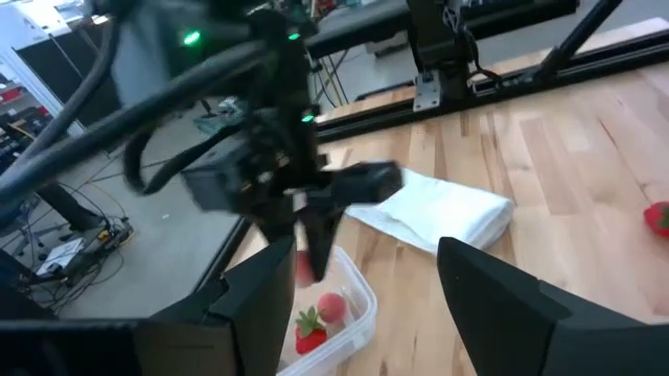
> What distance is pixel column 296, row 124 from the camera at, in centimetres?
24.5 cm.
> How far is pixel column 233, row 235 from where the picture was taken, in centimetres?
56.3 cm.
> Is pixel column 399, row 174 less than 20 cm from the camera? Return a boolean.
False
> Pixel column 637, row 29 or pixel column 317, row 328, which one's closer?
Pixel column 317, row 328.
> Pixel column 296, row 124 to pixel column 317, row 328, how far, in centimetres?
21.6 cm.
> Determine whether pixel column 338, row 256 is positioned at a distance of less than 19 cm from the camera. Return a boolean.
False
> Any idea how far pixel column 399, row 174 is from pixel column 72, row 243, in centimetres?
342.0 cm.
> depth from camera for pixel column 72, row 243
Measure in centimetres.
278.3 cm.
